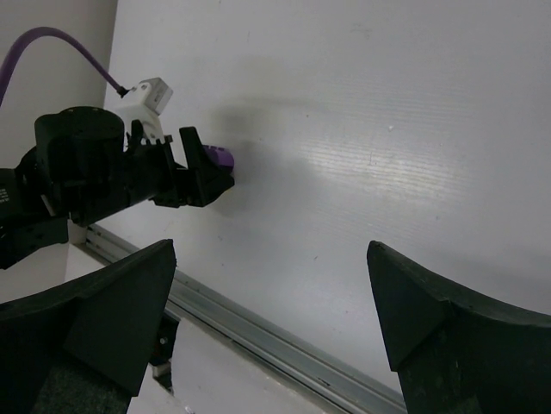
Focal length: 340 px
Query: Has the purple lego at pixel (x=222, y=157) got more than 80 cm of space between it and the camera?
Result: No.
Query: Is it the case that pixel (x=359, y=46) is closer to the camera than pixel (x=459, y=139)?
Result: No.
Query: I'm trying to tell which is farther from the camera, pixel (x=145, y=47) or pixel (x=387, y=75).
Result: Pixel (x=145, y=47).
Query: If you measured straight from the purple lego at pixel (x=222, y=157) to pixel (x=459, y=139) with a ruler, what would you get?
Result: 30.0 cm.
